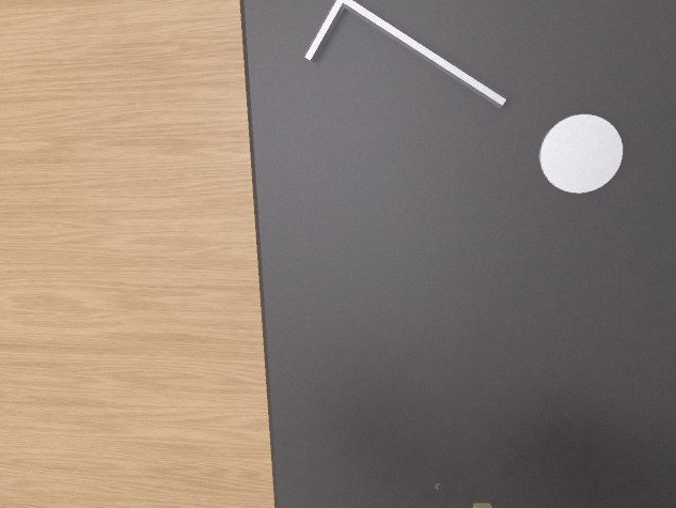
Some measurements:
Roughly how much farther back than the hex key at <404, 41> is the point at <112, 145>? A rough figure will do. Reply in plain English.
By about 74 cm.

How far away does the coin at <581, 153> sit from the point where this was shot? A rough figure will do. Reply in plain English.
The depth is 15 cm.

Can you tell how far the point at <252, 60> is from the camera? A rough figure will do. Reply in plain English.
16 cm.

